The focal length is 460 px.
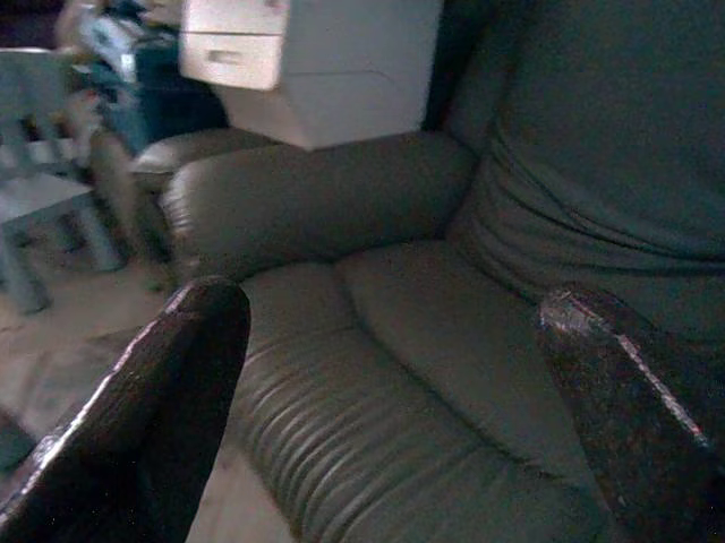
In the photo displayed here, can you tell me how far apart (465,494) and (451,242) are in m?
0.552

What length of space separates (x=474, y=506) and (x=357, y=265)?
46.0cm

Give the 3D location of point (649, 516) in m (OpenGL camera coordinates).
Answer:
(0.041, -0.036, -0.069)

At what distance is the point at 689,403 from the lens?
62 millimetres

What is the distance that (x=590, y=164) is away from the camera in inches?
28.55

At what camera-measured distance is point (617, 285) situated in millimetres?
706

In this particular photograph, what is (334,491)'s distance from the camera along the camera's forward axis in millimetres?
482

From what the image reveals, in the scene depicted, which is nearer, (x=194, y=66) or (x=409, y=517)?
(x=409, y=517)

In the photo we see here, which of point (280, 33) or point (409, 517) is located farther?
point (280, 33)

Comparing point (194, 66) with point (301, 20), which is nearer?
point (301, 20)

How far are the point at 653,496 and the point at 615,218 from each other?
0.726m

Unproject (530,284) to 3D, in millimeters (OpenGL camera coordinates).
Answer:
(276, -22, -793)

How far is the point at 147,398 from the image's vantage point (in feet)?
0.203

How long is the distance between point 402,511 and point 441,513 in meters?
0.037

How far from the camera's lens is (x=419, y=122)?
1.025 metres

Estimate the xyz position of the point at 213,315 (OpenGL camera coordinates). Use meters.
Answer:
(-0.027, -0.008, -0.081)

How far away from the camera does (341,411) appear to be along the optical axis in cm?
55.1

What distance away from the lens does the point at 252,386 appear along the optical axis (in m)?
0.606

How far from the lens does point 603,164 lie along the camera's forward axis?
71.0 cm

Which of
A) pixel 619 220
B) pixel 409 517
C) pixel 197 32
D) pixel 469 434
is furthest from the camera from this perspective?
pixel 197 32

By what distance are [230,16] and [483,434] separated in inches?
31.66

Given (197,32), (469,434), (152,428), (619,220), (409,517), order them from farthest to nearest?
(197,32) > (619,220) > (469,434) > (409,517) > (152,428)

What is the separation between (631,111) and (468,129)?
37.0 centimetres
